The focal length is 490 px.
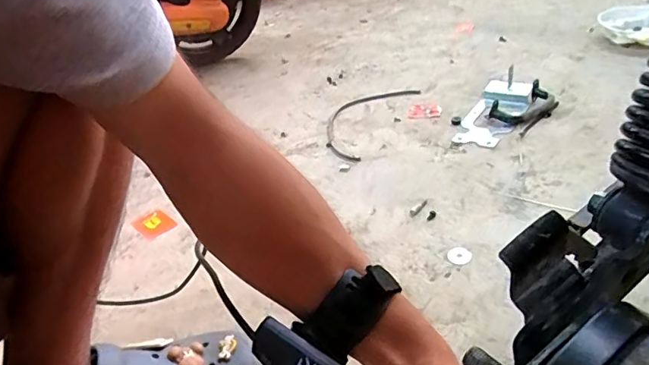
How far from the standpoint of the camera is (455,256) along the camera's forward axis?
64.6cm

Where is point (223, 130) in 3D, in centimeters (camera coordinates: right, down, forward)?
(-6.8, -3.5, 33.4)

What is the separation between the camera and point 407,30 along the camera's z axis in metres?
1.496

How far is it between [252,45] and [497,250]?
1.216m

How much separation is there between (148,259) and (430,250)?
0.398 meters

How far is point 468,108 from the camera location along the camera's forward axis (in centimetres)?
100.5

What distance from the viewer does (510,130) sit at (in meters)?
0.901

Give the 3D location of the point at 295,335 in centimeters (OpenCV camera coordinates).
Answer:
(-1.9, 10.1, 33.0)

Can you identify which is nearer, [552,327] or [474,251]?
[552,327]

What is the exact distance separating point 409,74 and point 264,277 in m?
0.961

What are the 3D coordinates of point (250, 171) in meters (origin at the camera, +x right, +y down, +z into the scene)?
(-0.050, -0.007, 0.335)

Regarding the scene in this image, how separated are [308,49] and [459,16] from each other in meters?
0.480

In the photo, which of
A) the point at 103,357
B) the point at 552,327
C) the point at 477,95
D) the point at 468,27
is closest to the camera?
the point at 552,327

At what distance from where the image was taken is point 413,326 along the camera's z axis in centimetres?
32.8

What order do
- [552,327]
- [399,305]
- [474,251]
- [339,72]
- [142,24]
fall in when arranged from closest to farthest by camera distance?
[552,327], [142,24], [399,305], [474,251], [339,72]

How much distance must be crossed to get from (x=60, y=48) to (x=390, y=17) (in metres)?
1.510

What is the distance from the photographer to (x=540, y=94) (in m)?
0.969

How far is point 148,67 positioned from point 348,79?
3.204ft

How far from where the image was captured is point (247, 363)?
1.554 feet

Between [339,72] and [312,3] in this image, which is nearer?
[339,72]

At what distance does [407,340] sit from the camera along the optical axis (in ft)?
1.061

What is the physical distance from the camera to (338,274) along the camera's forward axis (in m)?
0.336

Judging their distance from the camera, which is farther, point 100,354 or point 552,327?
point 100,354
